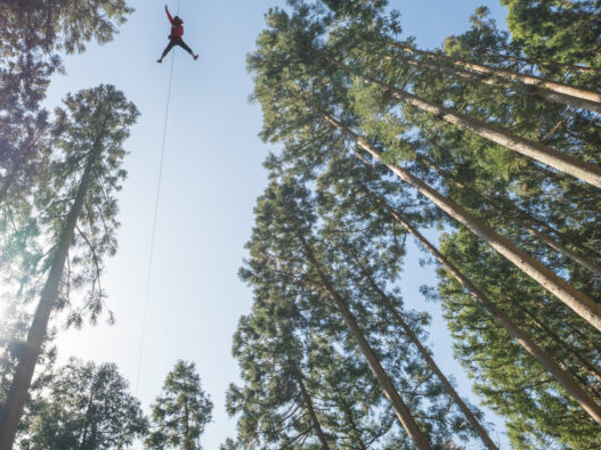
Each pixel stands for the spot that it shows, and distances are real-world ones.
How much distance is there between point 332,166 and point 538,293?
26.0 ft

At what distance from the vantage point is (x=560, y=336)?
615 inches

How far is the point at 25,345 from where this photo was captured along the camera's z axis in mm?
6528

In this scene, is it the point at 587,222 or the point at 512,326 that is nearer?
the point at 512,326

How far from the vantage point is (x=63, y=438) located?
43.1 ft

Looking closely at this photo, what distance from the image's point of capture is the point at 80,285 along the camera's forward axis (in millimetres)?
9464

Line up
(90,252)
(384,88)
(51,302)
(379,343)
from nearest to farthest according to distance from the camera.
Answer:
(51,302) < (90,252) < (384,88) < (379,343)

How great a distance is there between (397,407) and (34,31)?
13725mm

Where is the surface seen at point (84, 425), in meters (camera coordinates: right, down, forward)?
(-9.47, 8.52, 14.12)

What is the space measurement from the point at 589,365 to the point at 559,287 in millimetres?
8535

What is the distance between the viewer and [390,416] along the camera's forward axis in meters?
13.2

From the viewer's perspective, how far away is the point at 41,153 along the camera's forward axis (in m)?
9.76

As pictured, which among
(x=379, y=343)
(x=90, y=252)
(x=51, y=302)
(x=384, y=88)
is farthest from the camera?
(x=379, y=343)

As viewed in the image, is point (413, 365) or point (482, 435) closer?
point (482, 435)

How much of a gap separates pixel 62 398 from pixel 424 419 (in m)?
14.2

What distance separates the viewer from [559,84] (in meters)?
9.36

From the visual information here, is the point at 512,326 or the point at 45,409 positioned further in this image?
the point at 45,409

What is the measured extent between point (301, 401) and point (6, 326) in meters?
10.2

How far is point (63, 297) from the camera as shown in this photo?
9.17 metres

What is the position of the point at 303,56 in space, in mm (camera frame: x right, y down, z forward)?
(-241, -6419, 13331)

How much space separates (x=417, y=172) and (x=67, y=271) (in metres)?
12.9

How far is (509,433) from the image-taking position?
55.8 ft

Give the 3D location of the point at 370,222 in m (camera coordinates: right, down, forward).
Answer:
(2.17, -0.29, 15.87)
